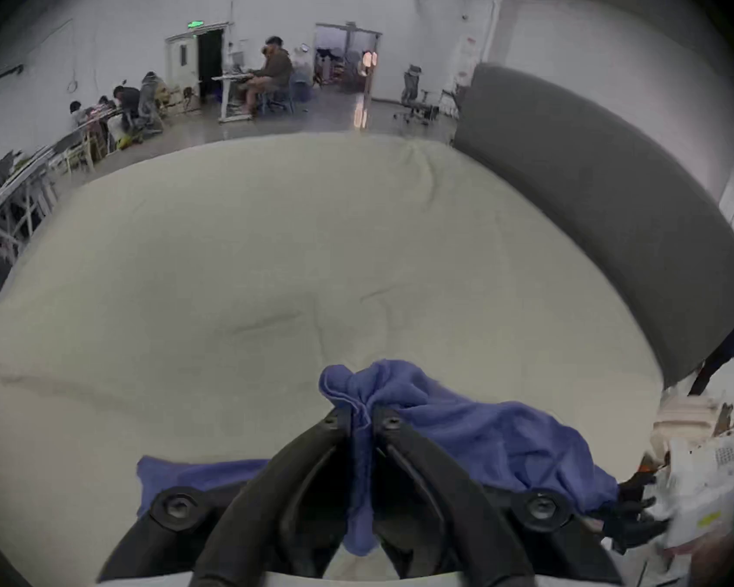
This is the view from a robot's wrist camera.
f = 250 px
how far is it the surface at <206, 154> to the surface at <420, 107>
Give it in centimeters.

458.5 cm

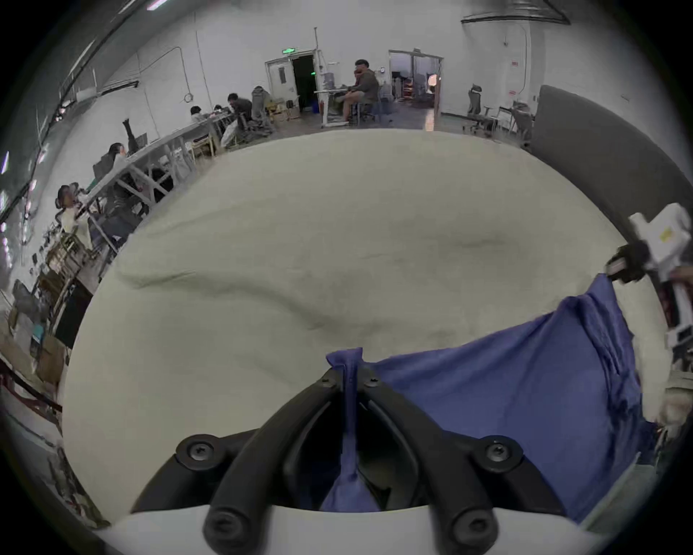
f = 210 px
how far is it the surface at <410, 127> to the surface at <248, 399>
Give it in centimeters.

460.5 cm

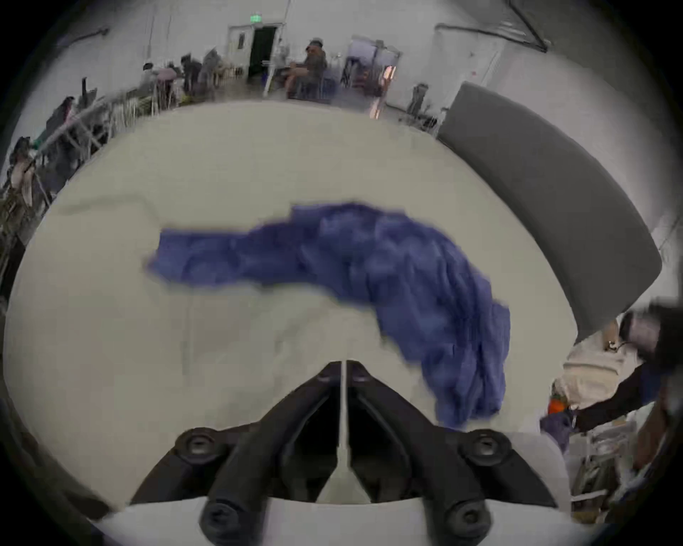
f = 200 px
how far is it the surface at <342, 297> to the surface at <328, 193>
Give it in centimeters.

21.1 cm

